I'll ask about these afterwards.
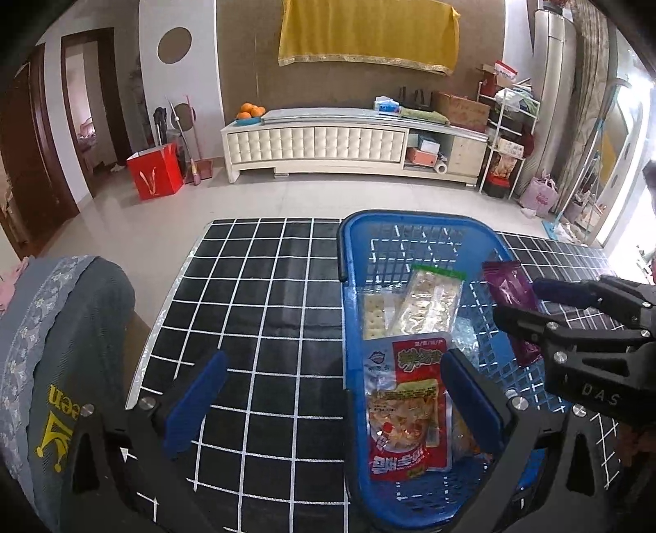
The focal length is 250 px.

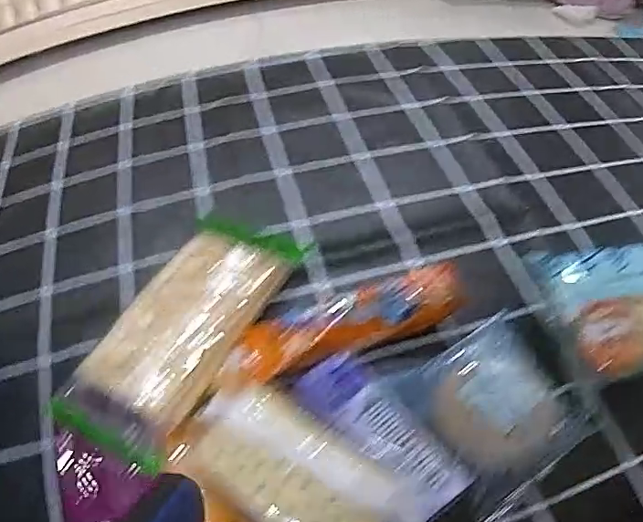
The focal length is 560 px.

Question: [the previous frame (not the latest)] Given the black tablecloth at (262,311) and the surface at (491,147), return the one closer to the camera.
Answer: the black tablecloth at (262,311)

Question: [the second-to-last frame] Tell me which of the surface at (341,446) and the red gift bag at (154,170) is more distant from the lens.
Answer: the red gift bag at (154,170)

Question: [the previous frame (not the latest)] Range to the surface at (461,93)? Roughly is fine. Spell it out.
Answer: one hundred thirty-two centimetres

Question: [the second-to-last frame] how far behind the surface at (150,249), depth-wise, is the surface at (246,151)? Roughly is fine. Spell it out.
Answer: thirty centimetres

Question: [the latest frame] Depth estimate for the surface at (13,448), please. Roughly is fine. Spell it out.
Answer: twenty-three centimetres

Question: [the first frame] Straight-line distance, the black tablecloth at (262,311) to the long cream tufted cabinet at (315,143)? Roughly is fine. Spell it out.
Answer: one hundred thirty-five centimetres

